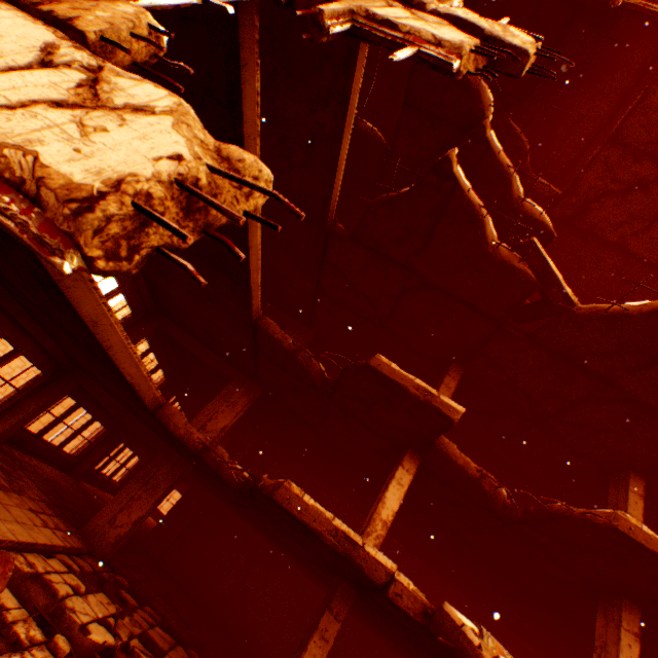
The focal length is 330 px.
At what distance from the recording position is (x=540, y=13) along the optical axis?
8.46 metres

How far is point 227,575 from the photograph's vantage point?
11977 mm

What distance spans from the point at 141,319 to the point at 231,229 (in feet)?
24.6

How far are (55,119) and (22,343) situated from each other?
34.8 feet

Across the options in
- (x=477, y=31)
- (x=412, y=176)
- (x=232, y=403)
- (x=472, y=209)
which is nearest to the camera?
(x=477, y=31)

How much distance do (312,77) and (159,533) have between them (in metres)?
15.2

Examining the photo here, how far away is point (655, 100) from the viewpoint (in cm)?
824

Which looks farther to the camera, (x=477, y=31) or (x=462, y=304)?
(x=462, y=304)

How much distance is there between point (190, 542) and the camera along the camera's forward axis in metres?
12.4

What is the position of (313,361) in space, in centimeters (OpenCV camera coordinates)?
(-40, 82, 830)

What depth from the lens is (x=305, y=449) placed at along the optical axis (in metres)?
12.7

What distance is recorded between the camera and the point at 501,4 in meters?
8.75

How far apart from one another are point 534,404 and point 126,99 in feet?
33.5

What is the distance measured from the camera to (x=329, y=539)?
4.85 metres

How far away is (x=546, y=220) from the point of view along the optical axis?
319 inches

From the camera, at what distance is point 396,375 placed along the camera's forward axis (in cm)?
662

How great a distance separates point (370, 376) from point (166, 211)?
631 centimetres

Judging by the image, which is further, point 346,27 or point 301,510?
point 301,510

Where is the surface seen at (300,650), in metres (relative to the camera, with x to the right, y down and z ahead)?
(-0.48, 5.49, 5.62)

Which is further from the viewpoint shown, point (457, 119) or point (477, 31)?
point (457, 119)

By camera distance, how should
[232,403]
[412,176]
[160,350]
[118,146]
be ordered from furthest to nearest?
[160,350] > [232,403] > [412,176] > [118,146]

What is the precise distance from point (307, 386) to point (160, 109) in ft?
26.7

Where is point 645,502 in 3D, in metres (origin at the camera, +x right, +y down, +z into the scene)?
(8.51, 4.66, 8.85)
